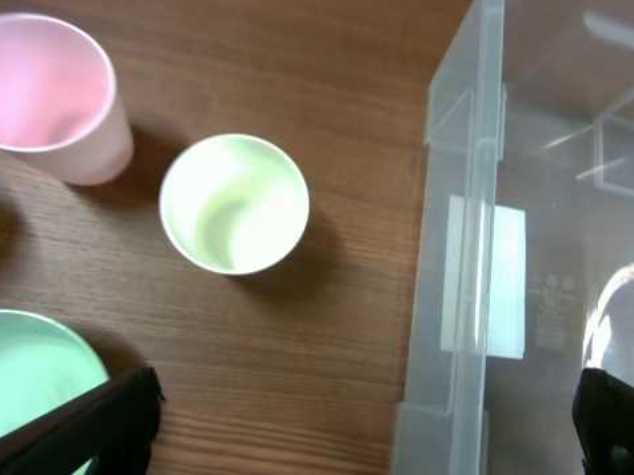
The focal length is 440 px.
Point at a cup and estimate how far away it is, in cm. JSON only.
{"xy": [232, 188], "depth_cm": 29.7}
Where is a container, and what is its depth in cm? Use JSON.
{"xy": [606, 256], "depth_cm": 37.9}
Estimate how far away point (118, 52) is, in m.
0.319
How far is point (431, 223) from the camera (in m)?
0.319
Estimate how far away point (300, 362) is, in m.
0.301
